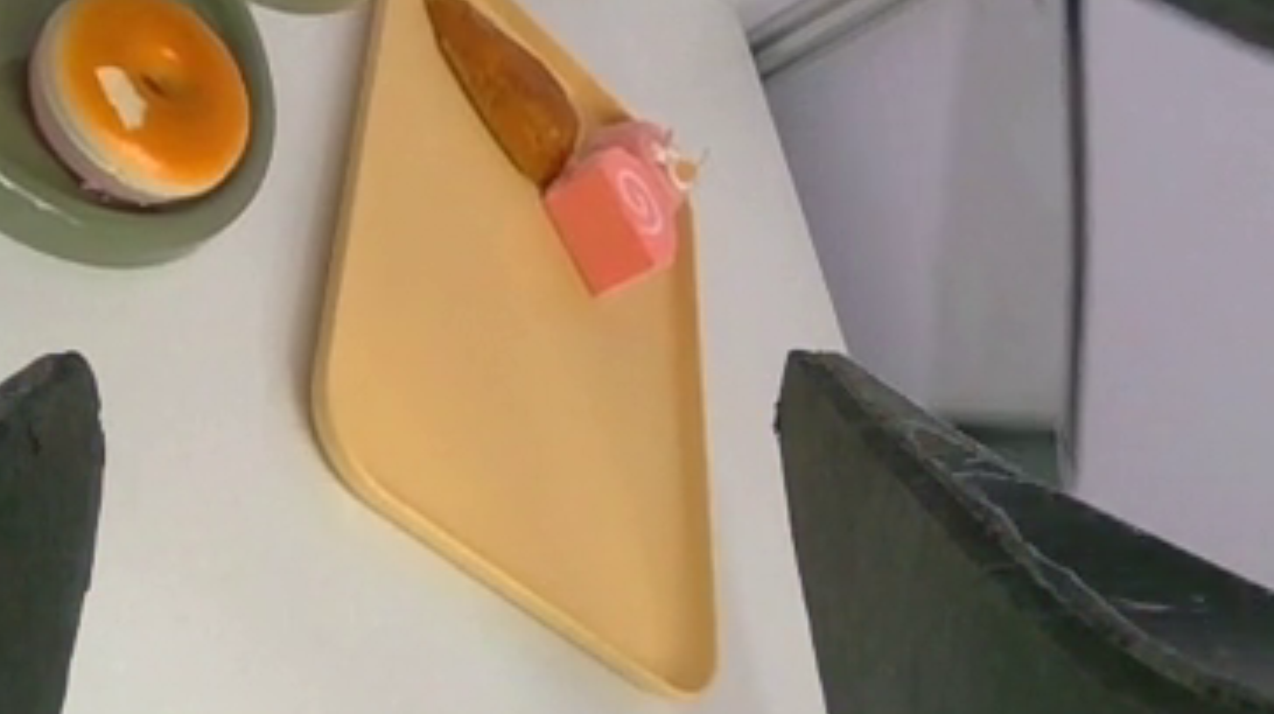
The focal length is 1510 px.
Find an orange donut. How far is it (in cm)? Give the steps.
Pixel: (134, 75)
Edges: (54, 12), (222, 180)
Span in pixels = sqrt((222 - 54)^2 + (180 - 12)^2) = 238 px
Physical span ≈ 7.0 cm
Depth = focal length * physical span / span in pixels = 1510 * 7.0 / 238 = 44.4 cm
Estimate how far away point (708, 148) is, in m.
0.865
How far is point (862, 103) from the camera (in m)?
1.001
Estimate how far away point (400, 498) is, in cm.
49.5
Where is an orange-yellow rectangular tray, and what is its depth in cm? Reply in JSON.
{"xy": [505, 390], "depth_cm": 58.5}
